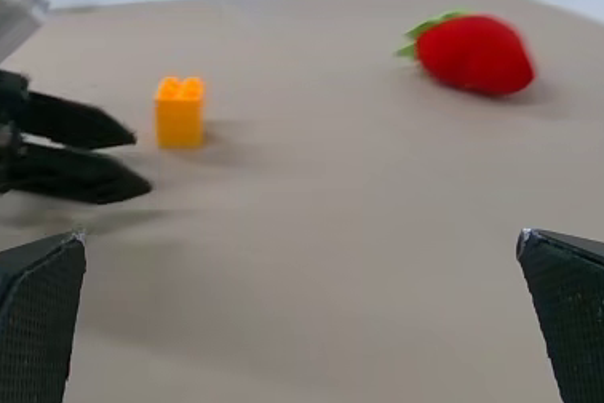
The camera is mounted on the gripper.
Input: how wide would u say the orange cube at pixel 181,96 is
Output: 1.2 inches.
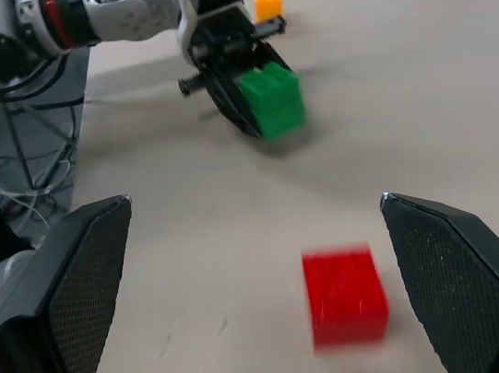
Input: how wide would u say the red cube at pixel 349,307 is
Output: 1.1 inches.
